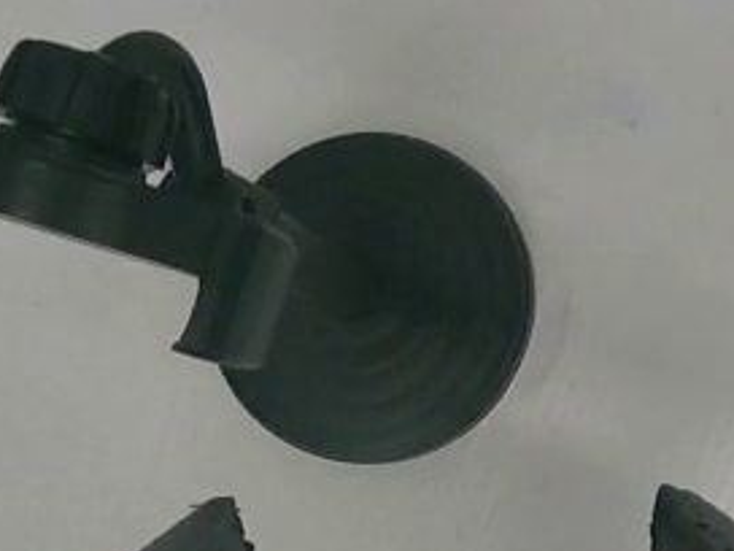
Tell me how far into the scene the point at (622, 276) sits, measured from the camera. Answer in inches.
Approx. 13.7 inches.
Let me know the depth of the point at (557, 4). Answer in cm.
Approx. 36.6 centimetres.
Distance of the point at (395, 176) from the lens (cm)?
Approx. 36.3 centimetres.
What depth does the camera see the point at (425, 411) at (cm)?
Approx. 34.7 centimetres.
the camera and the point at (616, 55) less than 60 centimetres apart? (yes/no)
Yes.
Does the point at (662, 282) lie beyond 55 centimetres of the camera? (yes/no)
No.
